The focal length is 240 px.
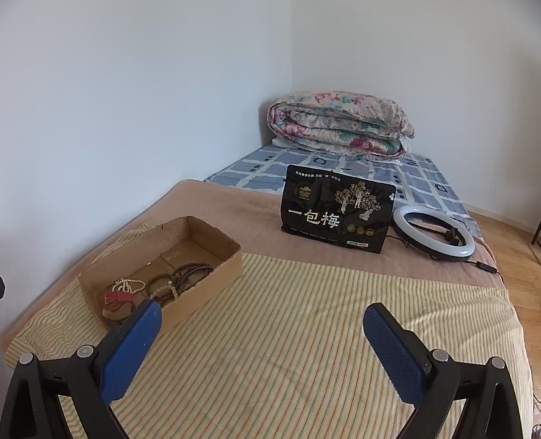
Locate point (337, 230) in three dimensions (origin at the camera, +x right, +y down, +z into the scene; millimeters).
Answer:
(142, 24, 506)

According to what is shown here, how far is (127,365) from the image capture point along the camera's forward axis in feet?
0.217

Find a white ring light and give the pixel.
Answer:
[434, 238]

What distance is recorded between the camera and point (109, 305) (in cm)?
28.4

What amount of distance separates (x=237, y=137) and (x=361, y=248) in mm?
779

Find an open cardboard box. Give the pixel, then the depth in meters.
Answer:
(215, 276), 0.359 meters

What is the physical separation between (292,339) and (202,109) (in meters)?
0.785

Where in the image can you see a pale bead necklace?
[129,285]

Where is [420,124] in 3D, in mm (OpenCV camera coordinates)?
(1004, -642, 1317)

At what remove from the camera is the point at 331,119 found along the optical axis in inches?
43.97

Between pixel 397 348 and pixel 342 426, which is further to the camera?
pixel 342 426

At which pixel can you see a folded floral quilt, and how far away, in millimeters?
(341, 123), 1107 millimeters

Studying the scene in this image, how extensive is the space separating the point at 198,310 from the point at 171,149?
1.752ft

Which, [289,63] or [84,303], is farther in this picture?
[289,63]

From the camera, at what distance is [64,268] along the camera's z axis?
41.1 cm

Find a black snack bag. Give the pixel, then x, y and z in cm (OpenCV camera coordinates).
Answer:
(333, 210), at (13.2, -2.0, 50.3)

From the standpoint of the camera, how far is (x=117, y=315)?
11.86 inches

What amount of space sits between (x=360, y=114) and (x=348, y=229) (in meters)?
0.786

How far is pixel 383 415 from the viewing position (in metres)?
0.207

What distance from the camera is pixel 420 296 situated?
1.222ft

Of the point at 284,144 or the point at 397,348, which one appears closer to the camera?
the point at 397,348

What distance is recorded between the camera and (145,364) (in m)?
0.265

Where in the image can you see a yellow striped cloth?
(297, 350)
